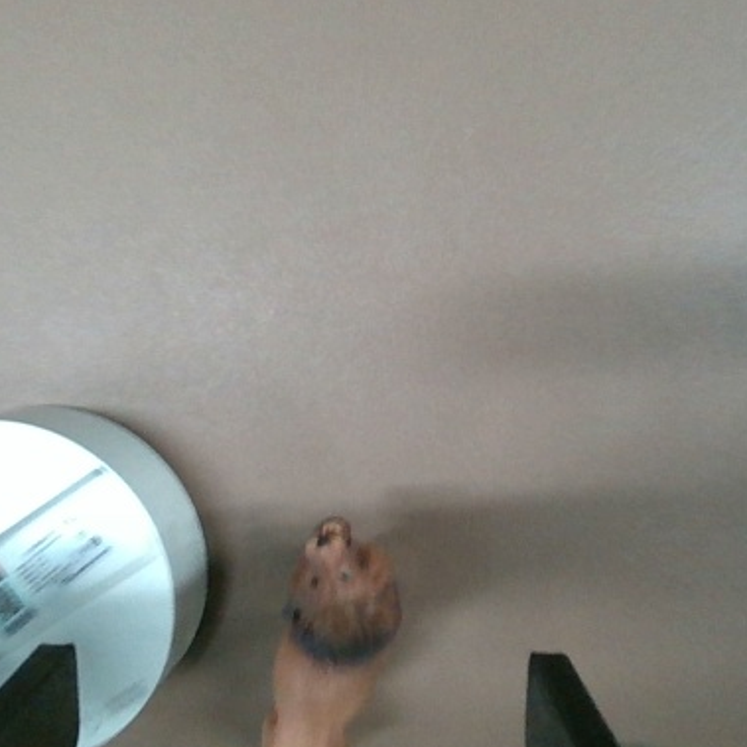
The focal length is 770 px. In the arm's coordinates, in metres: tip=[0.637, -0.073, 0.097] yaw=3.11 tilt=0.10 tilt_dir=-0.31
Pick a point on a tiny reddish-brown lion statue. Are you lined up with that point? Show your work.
Tiny reddish-brown lion statue: at (330, 657)
Where the gripper would land: (326, 634)
Error right in the picture ≈ 0.001 m
Error up in the picture ≈ -0.006 m
Picture right, in the arm's axes = (cos(yaw), sin(yaw)) = (cos(3.11), sin(3.11)) = (-1.000, 0.032)
Picture up, in the arm's axes = (-sin(yaw), cos(yaw)) = (-0.032, -1.000)
Move = error right * picture right + error up * picture up = 0.001 * (-1.000, 0.032) + (-0.006) * (-0.032, -1.000) = (-0.001, 0.006) m
Goal = tip + move = (0.637, -0.073) + (-0.001, 0.006) = (0.636, -0.067) m
Distance to move = sqrt((-0.001)^2 + 0.006^2) = 0.006 m
Lined up (within 0.02 m)? 0.006 < 0.02, so yes
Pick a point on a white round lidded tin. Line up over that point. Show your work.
White round lidded tin: at (32, 556)
Where the gripper would land: (326, 634)
Error right in the picture ≈ -0.105 m
Error up in the picture ≈ 0.009 m
Picture right, in the arm's axes = (cos(yaw), sin(yaw)) = (cos(3.11), sin(3.11)) = (-1.000, 0.032)
Picture up, in the arm's axes = (-sin(yaw), cos(yaw)) = (-0.032, -1.000)
Move = error right * picture right + error up * picture up = -0.105 * (-1.000, 0.032) + 0.009 * (-0.032, -1.000) = (0.105, -0.012) m
Goal = tip + move = (0.637, -0.073) + (0.105, -0.012) = (0.742, -0.085) m
Distance to move = sqrt(0.105^2 + (-0.012)^2) = 0.106 m
Lined up before moving (within 0.02 m)? 0.106 >= 0.02, so no
